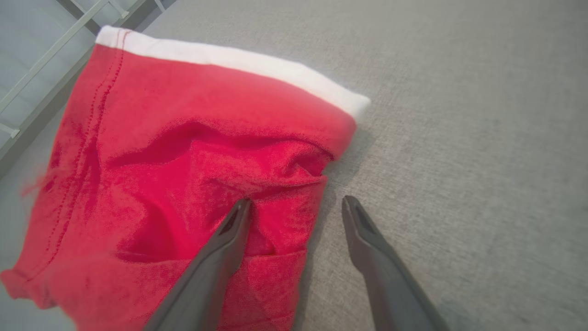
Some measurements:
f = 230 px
How much greater is the camera distance to the spot at pixel (373, 36) than to the spot at pixel (538, 275)?
Answer: roughly 10.1 centimeters
Estimate the distance between the camera and the spot at pixel (537, 172).
Answer: roughly 9.4 centimeters
Of the spot at pixel (459, 58) and the spot at pixel (370, 272), which has the smaller depth?
Answer: the spot at pixel (370, 272)
what depth is the spot at pixel (418, 59) at
Answer: roughly 15.2 centimeters
